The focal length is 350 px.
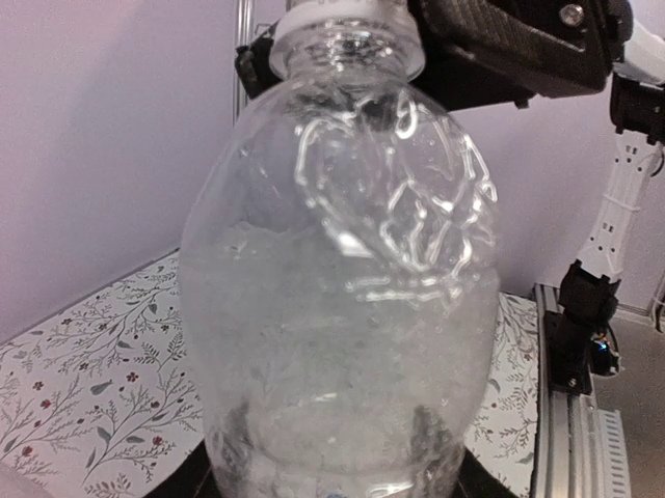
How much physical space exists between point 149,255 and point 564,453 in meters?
0.784

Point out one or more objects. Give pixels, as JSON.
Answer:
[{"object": "plain bottle", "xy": [343, 311]}]

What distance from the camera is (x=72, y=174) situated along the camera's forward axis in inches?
18.91

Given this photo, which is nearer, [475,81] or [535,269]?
[475,81]

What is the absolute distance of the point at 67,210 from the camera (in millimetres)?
486

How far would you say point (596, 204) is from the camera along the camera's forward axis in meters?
0.552

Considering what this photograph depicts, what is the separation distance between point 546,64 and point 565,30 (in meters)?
0.027

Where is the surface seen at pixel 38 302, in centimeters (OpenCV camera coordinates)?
(-49.5, 9.9, 45.9)

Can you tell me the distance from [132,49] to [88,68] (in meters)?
0.097

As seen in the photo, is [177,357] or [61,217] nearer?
[177,357]

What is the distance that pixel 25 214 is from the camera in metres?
0.414

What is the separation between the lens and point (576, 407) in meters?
0.353

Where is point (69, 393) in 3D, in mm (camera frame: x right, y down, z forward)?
(-328, 188, 336)

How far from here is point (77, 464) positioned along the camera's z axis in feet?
0.836

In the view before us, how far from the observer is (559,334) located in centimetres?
44.5

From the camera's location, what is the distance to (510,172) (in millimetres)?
602

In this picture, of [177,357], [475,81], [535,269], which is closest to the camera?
[475,81]

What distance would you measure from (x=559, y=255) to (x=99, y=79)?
92.8 cm
